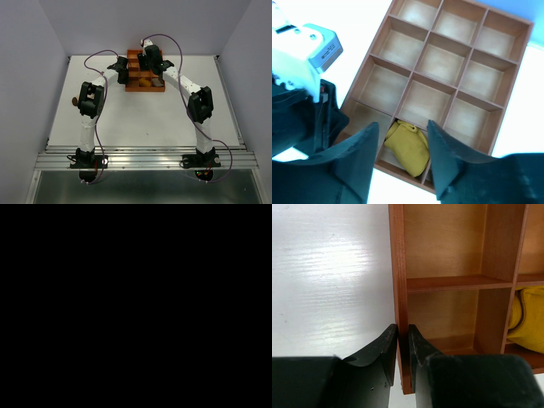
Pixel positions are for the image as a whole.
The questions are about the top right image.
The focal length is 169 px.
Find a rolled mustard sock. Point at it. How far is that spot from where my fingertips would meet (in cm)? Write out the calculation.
Where the fingertips would meet: pixel (402, 124), depth ≈ 14.9 cm
Rolled mustard sock: pixel (407, 146), depth ≈ 27.1 cm
Forward = object depth - fingertip depth = 27.1 - 14.9 = 12.2 cm
Right of the fingertips ≈ 0.3 cm
Down from the fingertips ≈ 5.1 cm
Total distance = √(forward² + right² + down²) = √(12.2² + 0.3² + 5.1²) = 13.2 cm
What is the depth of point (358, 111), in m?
0.33
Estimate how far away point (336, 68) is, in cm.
33.7
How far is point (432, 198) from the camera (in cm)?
30.0
